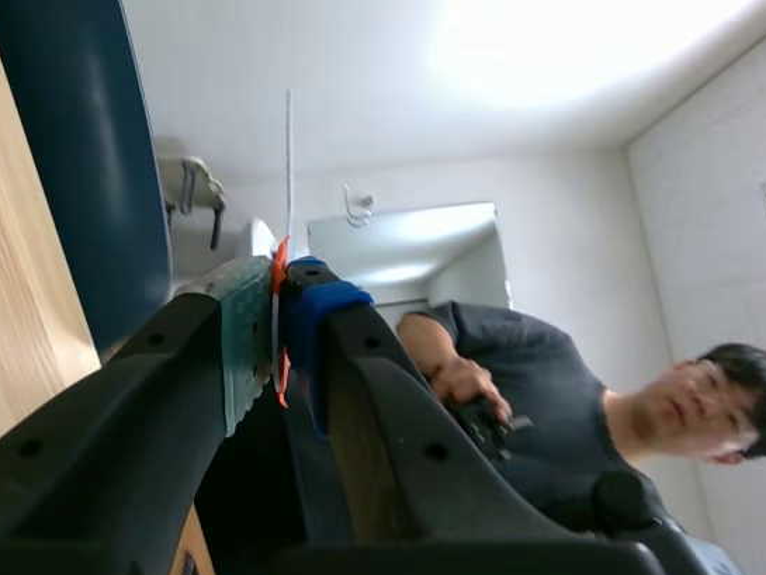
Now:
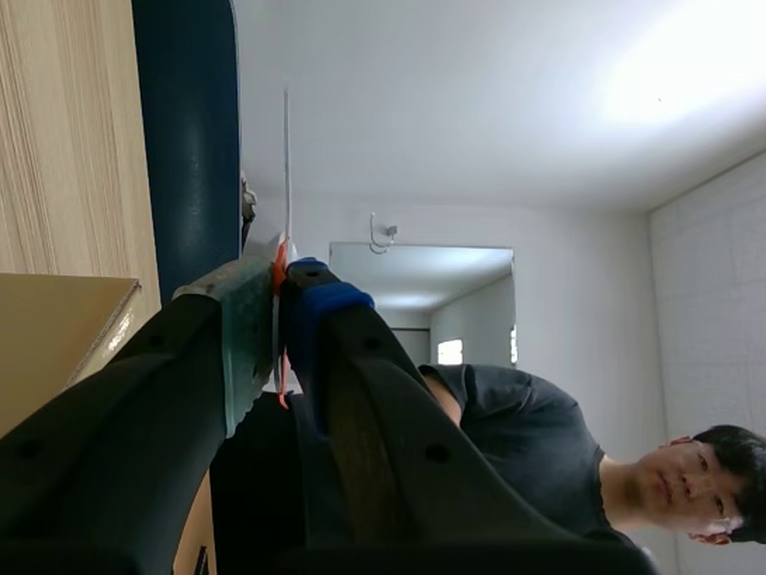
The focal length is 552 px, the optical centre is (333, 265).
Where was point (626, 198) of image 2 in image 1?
[600, 134]
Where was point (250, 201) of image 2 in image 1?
[216, 191]
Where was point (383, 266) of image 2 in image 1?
[364, 239]
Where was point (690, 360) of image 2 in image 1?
[687, 287]
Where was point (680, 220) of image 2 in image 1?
[658, 147]
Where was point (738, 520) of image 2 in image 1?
[754, 435]
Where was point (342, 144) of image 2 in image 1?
[300, 118]
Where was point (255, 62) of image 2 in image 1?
[191, 43]
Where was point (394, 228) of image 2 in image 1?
[369, 198]
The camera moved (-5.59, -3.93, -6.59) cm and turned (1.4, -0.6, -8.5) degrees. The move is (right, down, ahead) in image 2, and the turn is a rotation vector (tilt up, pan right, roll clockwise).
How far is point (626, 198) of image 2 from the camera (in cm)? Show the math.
Match in image 1: (600, 134)
Lens distortion: small
With the camera's turn undone = (600, 134) rotated by (-1.4, 0.6, 8.5) degrees = (621, 189)
Parallax in y = 189 − 198 = -9 px, too small to triangulate
Estimated depth ≈ 257.6 cm
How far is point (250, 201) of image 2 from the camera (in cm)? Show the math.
Match in image 1: (216, 191)
Lens distortion: small
With the camera's turn undone = (216, 191) rotated by (-1.4, 0.6, 8.5) degrees = (234, 189)
Parallax in x = 234 − 250 = -16 px
Pixels from centre = 234 − 333 = -99 px
Depth = (focal length × move right − pixels from centre × move ahead) ÷ parallax = (552 × (-5.59) − (-99) × (-6.59)) ÷ (-16) = (-3085.68 − 652.41) ÷ (-16) = -3738.09 ÷ (-16) = 233.6 cm
